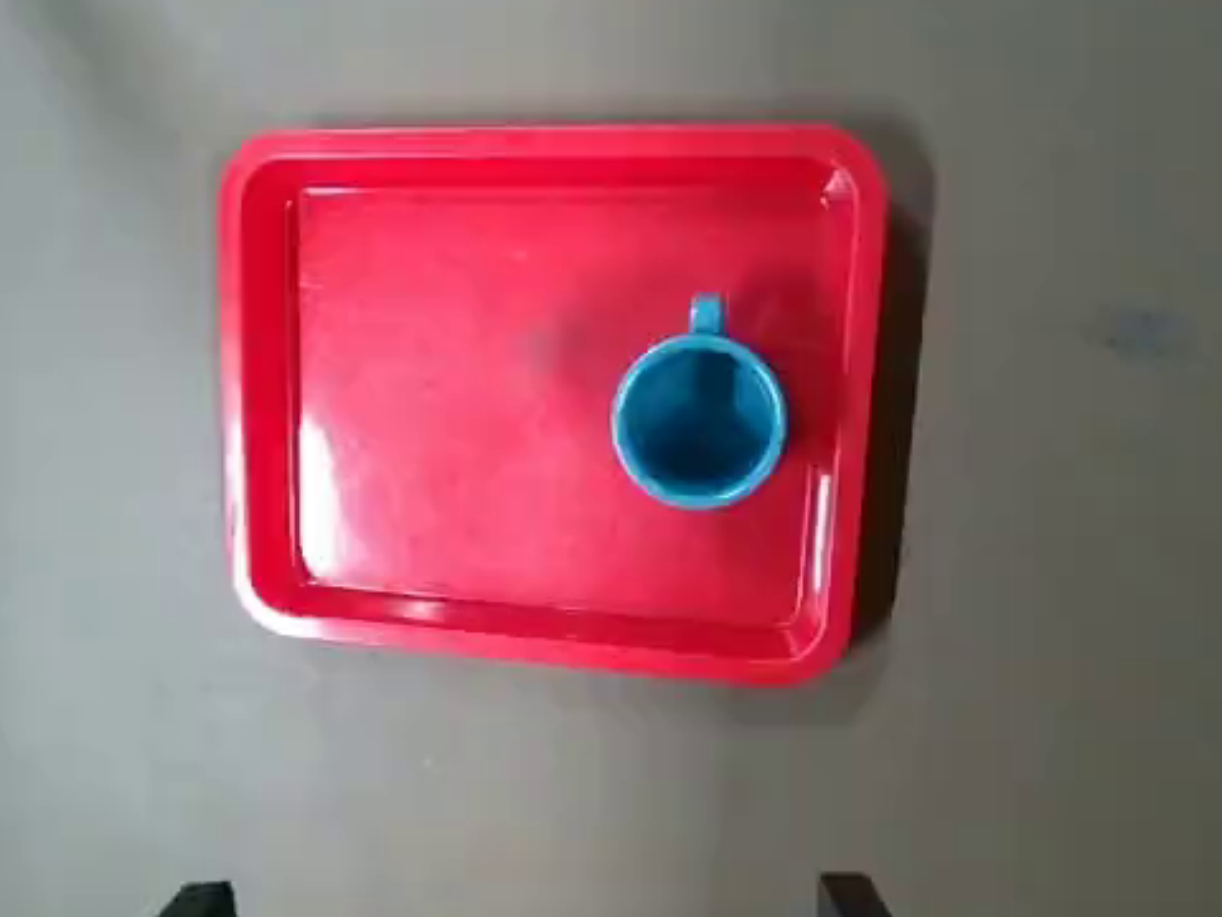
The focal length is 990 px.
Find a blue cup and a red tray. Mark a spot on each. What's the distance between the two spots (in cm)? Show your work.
Blue cup: at (697, 420), depth ≈ 49.5 cm
Red tray: at (410, 509), depth ≈ 54.3 cm
Difference in the image plane ≈ 15.9 cm
Depth difference = 54.3 - 49.5 = 4.8 cm
Total distance = √(difference in the image plane² + depth difference²) = √(15.9² + 4.8²) = 16.6 cm
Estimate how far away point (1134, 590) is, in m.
0.47
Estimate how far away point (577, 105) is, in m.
0.49
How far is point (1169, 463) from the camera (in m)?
0.46
